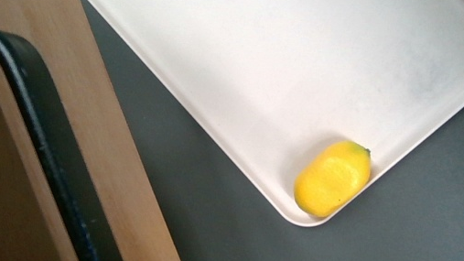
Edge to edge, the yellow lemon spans 47 mm.
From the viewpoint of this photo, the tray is 351 mm away.
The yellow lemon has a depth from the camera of 315 mm.
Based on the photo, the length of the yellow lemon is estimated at 80 mm.
